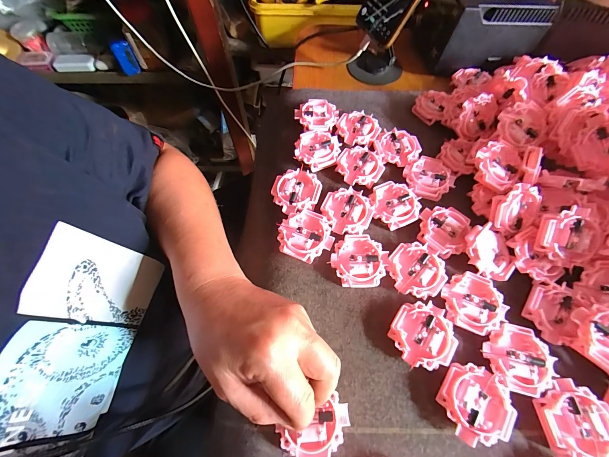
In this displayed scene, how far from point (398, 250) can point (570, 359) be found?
0.170 meters

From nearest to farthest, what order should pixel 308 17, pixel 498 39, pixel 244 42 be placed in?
1. pixel 498 39
2. pixel 308 17
3. pixel 244 42

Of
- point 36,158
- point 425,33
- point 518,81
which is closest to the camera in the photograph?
point 36,158

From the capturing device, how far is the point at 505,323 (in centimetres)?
24.1

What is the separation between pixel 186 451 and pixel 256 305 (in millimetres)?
330

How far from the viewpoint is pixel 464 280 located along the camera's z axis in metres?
0.257

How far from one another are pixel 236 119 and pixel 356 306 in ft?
1.933

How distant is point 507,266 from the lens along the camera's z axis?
0.263 meters

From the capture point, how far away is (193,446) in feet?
1.232

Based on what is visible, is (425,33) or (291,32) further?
(291,32)

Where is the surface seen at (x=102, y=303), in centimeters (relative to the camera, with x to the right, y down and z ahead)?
(-16.6, 6.2, 22.5)

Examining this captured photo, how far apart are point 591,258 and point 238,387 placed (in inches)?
12.85

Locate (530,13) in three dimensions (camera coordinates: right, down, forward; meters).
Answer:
(0.294, -0.278, 0.354)

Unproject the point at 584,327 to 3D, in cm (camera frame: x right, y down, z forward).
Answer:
(23.4, 8.3, 22.8)

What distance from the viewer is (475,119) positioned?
33.0 cm

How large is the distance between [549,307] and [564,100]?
8.64 inches

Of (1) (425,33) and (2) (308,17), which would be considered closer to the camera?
(1) (425,33)

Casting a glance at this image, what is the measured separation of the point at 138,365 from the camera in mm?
282

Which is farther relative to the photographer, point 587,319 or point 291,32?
point 291,32

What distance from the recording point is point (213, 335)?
0.185m

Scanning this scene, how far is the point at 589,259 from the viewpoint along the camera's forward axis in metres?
0.250

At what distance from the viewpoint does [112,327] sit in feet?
0.759

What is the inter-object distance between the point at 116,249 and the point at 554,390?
380 millimetres
